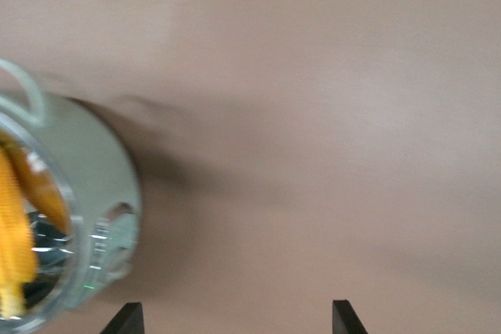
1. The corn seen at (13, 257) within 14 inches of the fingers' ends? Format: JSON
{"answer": true}
